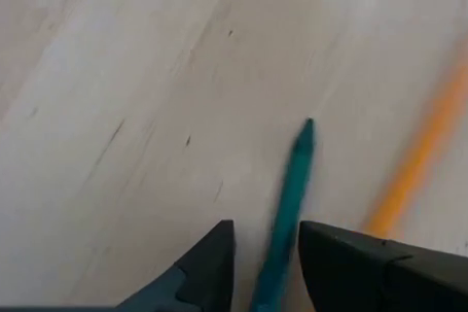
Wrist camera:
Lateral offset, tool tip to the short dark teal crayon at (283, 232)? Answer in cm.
0.4 centimetres right.
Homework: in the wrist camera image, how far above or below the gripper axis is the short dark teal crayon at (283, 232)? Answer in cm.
0.3 centimetres up.
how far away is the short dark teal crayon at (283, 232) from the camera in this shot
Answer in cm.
10.8 centimetres.
